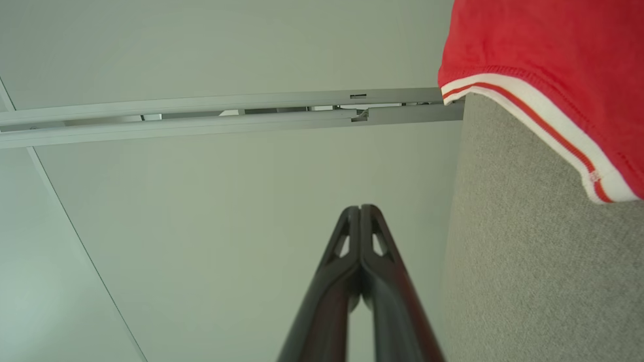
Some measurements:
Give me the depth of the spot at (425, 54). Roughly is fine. I'd say 61 centimetres.
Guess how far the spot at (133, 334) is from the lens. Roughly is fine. It's roughly 95 centimetres from the lens.
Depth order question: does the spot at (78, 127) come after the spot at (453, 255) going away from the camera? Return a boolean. True
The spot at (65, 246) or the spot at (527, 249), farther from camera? That would be the spot at (65, 246).
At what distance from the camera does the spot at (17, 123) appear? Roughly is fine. Depth: 70 centimetres.
